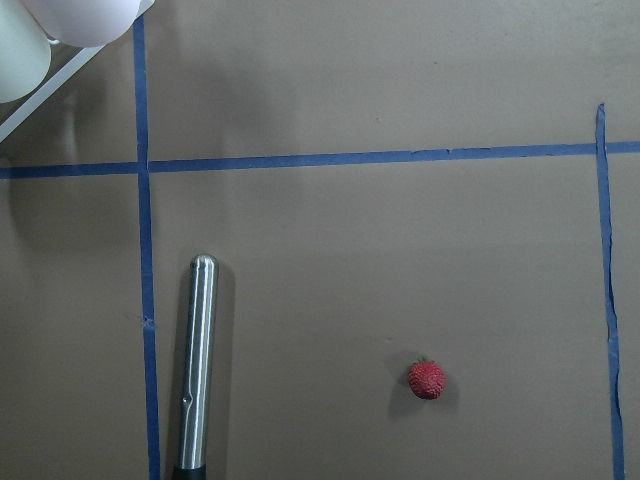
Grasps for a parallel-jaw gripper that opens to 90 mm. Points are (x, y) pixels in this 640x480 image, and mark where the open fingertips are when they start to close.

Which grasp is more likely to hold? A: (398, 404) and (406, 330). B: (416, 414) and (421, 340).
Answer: B

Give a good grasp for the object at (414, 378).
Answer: [[401, 397], [446, 357]]

